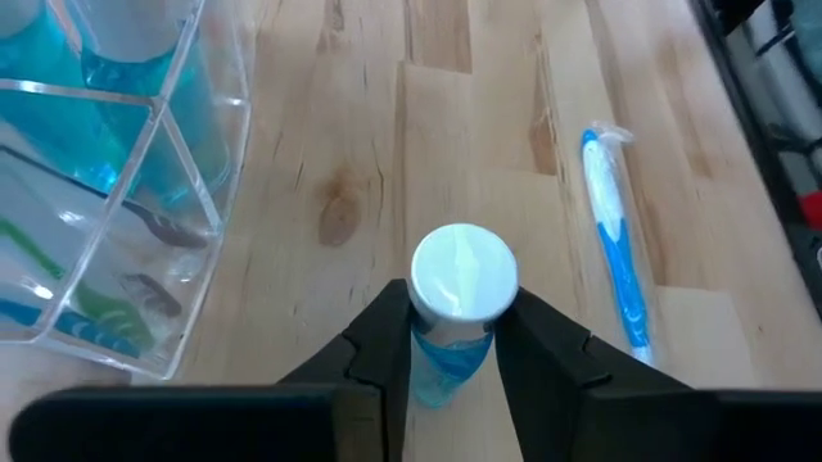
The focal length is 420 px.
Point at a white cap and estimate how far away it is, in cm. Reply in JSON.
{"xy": [464, 262], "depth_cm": 9.0}
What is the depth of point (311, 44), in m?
0.23
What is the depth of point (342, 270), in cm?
17.7
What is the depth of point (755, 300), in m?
0.21
